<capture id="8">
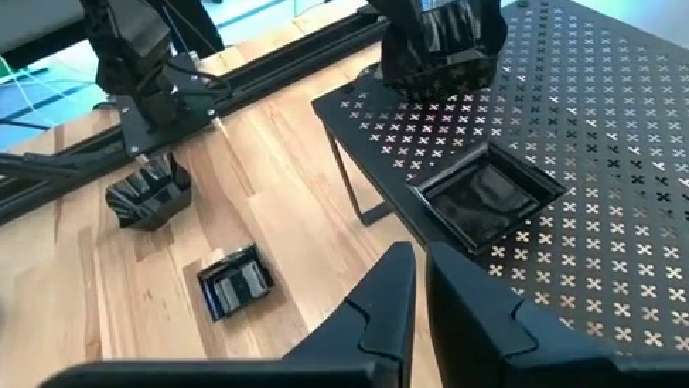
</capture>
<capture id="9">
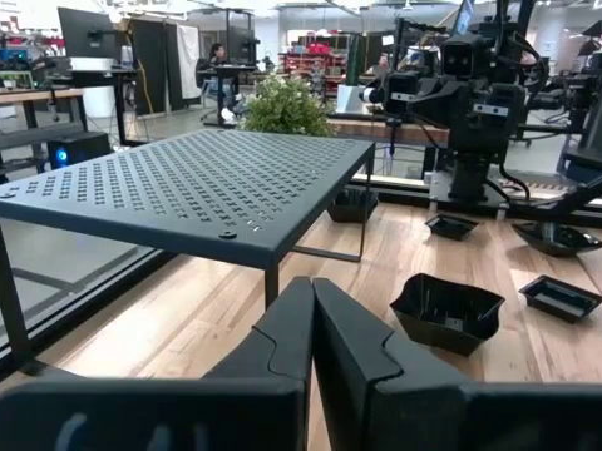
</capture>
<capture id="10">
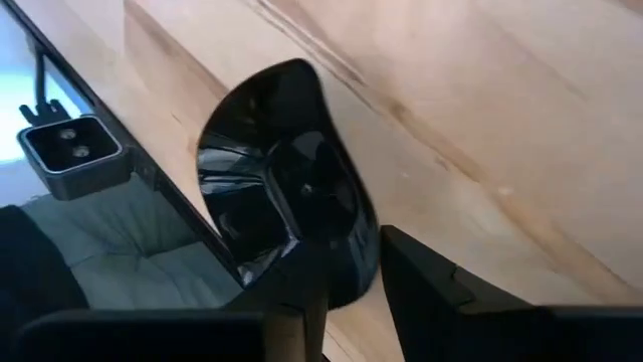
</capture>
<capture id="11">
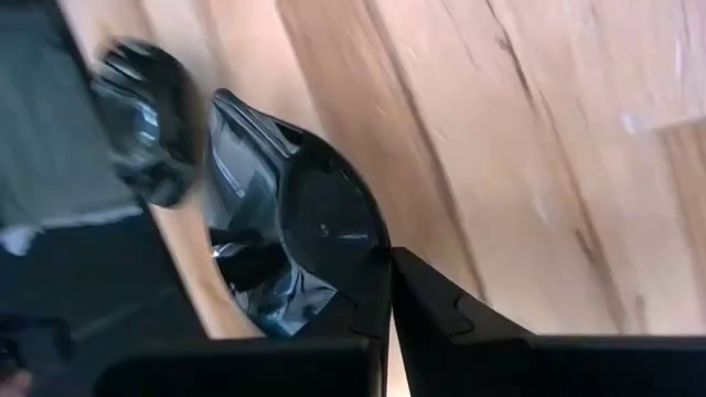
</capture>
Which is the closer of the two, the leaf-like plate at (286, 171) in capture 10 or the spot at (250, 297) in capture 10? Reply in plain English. The spot at (250, 297) in capture 10 is the nearer one.
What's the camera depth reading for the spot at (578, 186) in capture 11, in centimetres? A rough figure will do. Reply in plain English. 10cm from the camera.
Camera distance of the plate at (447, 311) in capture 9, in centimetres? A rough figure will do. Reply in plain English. That's 42cm.
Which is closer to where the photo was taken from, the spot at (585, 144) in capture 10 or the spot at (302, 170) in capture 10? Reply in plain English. The spot at (585, 144) in capture 10, by the look of it.
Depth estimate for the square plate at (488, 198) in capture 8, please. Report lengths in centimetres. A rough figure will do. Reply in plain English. I'd estimate 25cm.
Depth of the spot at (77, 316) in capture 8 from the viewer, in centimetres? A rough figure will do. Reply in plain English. It's roughly 48cm from the lens.
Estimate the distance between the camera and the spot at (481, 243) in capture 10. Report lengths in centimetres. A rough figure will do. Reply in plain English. Around 10cm.
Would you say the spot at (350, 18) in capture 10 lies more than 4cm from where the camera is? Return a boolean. true
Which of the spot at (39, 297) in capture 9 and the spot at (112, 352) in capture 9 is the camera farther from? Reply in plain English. The spot at (39, 297) in capture 9 is the more distant one.
